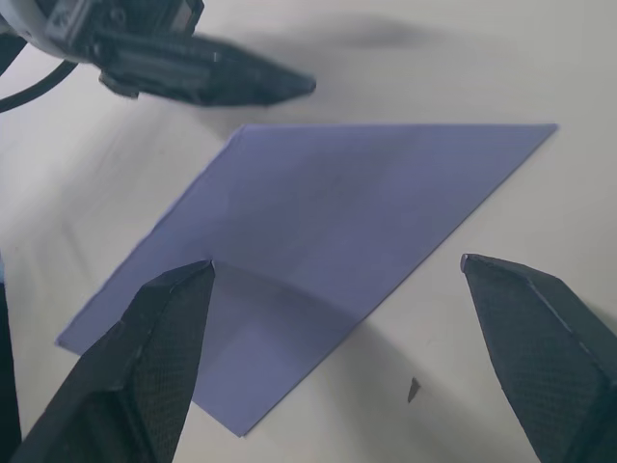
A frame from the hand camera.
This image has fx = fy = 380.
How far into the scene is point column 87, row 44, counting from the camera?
0.14 m.

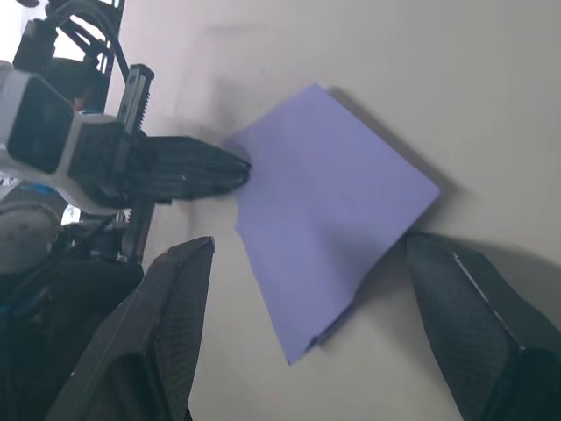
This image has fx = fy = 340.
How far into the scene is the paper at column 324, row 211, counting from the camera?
0.12 m.

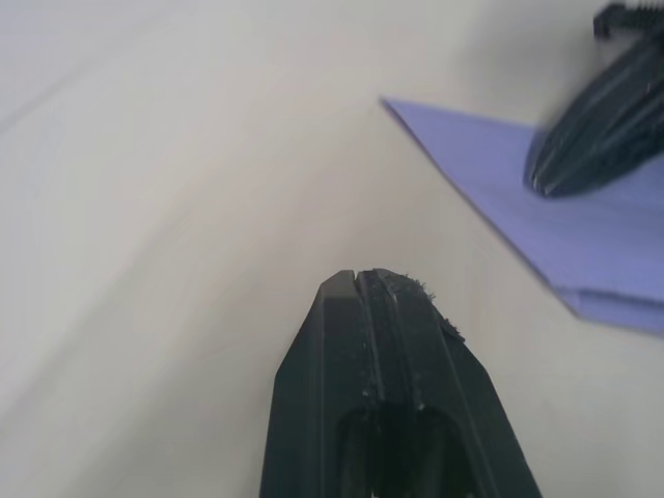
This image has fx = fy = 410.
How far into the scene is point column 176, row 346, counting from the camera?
0.10 m.

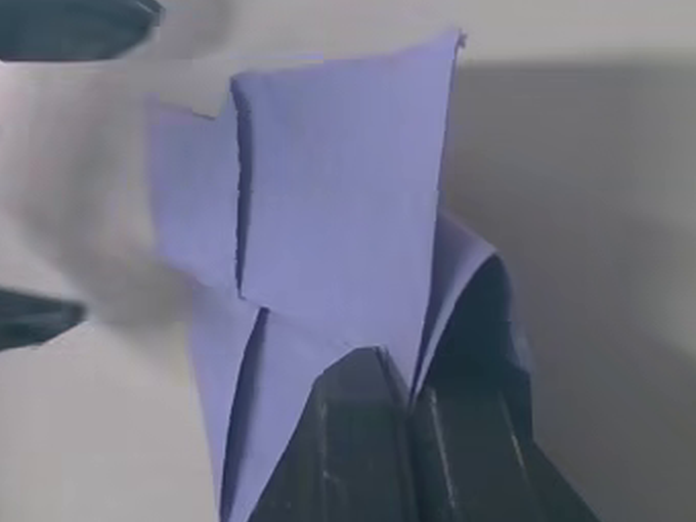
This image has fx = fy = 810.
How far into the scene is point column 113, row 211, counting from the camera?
0.23 m.

